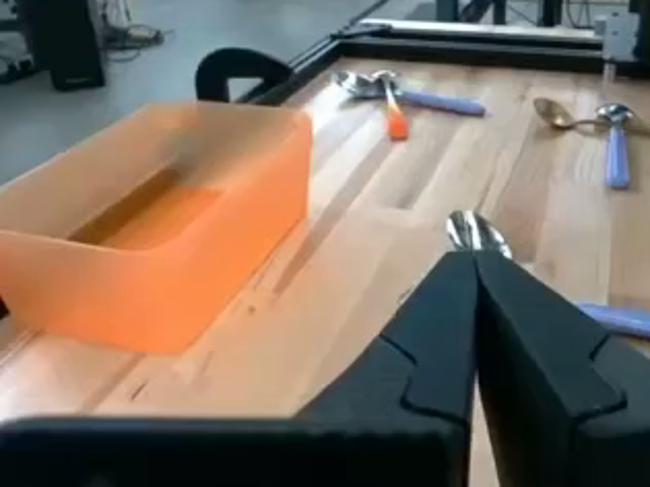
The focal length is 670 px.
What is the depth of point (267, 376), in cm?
32.5
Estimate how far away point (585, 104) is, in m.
0.644
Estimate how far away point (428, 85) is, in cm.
70.0
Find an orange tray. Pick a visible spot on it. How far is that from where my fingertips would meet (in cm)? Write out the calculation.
Where the fingertips would meet: at (479, 284), depth ≈ 11.0 cm
Orange tray: at (116, 265), depth ≈ 30.6 cm
Forward = object depth - fingertip depth = 30.6 - 11.0 = 19.6 cm
Right of the fingertips ≈ -14.8 cm
Down from the fingertips ≈ 2.6 cm
Distance = sqrt(forward^2 + right^2 + down^2) = sqrt(19.6^2 + (-14.8)^2 + 2.6^2) = 24.7 cm
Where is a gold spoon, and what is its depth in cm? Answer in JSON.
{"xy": [551, 112], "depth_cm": 59.9}
